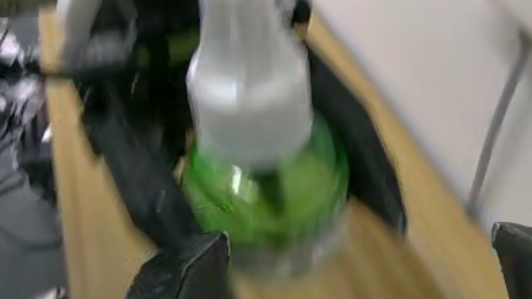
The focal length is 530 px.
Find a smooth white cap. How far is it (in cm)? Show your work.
Pixel: (247, 79)
Edge pixels: (190, 66), (306, 55)
Apparent span = √((306 − 190)² + (66 − 55)²) = 117 px
Real span ≈ 2.4 cm
Depth = focal length × real span / apparent span = 530 × 2.4 / 117 = 10.9 cm
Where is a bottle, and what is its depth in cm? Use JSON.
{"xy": [266, 169], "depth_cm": 12.3}
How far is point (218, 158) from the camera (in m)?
0.117
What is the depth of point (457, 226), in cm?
39.7
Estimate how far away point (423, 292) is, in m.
0.362
